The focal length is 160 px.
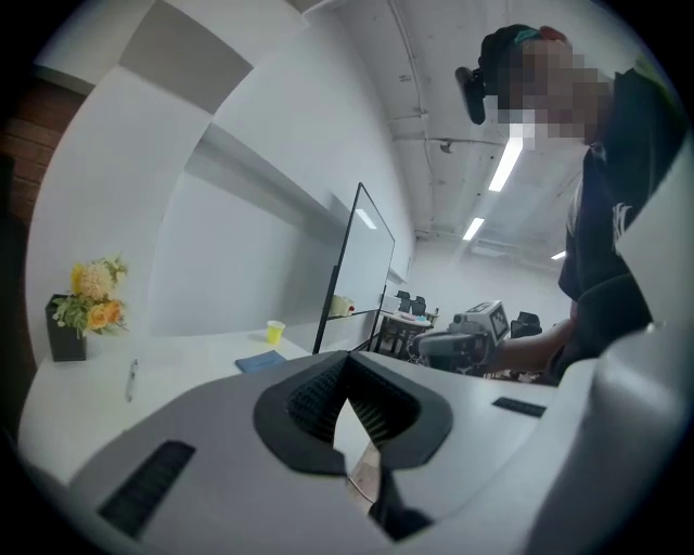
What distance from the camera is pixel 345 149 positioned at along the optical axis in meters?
1.045

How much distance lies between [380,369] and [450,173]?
3.531m

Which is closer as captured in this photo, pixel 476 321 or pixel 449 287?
pixel 476 321

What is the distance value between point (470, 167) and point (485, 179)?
0.420m

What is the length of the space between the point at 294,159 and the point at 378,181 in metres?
1.279

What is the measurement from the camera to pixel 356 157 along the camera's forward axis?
1201 millimetres

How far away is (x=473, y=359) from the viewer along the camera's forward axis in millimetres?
221

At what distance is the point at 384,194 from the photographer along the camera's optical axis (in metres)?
1.916

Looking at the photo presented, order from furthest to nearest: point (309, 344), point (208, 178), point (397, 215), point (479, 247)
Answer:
point (479, 247) > point (397, 215) > point (309, 344) > point (208, 178)

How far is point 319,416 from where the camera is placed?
7.7cm

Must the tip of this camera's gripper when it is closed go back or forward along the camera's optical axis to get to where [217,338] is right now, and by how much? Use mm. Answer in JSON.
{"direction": "forward", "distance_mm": 363}

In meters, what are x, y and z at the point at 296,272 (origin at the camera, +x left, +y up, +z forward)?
(0.347, 0.007, 1.086)

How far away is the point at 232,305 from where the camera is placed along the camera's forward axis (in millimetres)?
723

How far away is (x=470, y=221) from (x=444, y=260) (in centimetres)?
147.5

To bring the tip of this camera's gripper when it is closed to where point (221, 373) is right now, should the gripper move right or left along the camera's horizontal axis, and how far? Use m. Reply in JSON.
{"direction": "left", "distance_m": 0.341}

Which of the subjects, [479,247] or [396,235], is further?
[479,247]

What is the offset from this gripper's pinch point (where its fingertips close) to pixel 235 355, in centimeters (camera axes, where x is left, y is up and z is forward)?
(36.7, -20.9, 32.5)

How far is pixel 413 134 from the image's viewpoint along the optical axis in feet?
5.564

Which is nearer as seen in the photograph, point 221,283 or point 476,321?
point 476,321

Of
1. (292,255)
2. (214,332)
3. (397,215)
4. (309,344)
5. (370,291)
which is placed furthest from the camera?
(397,215)

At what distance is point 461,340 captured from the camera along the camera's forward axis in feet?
0.733

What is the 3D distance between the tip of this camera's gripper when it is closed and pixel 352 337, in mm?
2347

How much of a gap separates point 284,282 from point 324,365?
100.4 centimetres

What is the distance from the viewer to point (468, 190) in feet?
8.654

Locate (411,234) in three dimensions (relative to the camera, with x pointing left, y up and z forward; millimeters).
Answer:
(-1739, 1065, 4232)

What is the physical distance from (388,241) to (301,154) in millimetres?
1328

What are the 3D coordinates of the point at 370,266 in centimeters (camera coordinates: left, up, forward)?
(-20.2, 6.8, 144.7)
